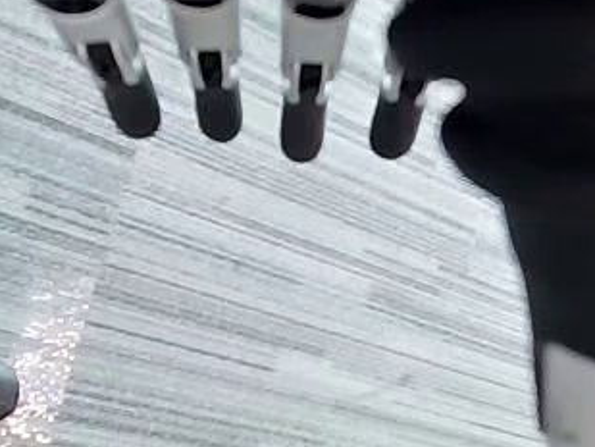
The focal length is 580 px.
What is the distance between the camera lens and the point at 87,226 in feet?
1.99

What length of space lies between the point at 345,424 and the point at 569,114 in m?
0.66

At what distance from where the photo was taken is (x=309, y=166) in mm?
737

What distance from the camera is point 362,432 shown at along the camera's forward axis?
0.70m

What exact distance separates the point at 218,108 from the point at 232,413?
501 mm

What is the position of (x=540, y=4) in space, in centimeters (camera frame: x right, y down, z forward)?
(3.4, -3.0, 8.6)

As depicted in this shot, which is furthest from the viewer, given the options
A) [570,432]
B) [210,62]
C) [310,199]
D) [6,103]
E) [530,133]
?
[310,199]

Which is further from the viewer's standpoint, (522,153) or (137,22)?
(137,22)

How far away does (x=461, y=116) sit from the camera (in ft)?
0.35

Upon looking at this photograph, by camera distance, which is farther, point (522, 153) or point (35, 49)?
point (35, 49)

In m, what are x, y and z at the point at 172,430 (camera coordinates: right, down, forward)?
(-0.135, 0.223, 0.604)

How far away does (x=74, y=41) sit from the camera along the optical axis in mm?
114

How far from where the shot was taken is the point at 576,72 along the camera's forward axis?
0.09 m

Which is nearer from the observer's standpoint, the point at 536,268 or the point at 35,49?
the point at 536,268

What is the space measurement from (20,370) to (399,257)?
0.47 metres

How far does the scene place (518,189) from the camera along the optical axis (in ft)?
0.33

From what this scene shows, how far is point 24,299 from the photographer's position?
56.7 centimetres

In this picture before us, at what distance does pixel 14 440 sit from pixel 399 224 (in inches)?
20.47

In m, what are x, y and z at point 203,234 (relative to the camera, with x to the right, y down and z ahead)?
(-0.108, 0.013, 0.660)

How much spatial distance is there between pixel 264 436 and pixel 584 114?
0.62 m

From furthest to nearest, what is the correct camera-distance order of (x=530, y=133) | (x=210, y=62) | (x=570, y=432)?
(x=210, y=62), (x=570, y=432), (x=530, y=133)

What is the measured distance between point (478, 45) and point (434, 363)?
727mm

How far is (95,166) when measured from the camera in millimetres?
623
